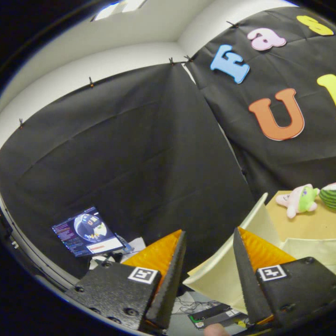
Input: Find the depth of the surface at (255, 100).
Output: 65.1 cm.
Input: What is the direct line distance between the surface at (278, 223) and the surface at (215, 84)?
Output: 102.2 cm.
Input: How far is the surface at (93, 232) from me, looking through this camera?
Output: 76.5 cm.
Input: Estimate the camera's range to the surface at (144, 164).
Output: 92.4 cm.
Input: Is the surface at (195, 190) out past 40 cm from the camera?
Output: Yep.
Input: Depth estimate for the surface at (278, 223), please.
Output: 49.9 cm.
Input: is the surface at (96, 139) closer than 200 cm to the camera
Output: Yep.
